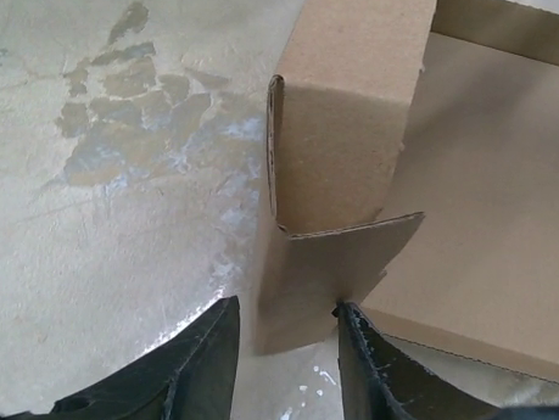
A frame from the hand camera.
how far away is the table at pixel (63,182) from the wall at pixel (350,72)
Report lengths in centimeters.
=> Approximately 16.4cm.
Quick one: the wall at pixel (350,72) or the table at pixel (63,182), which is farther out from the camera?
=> The table.
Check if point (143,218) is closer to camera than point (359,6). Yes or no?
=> No.
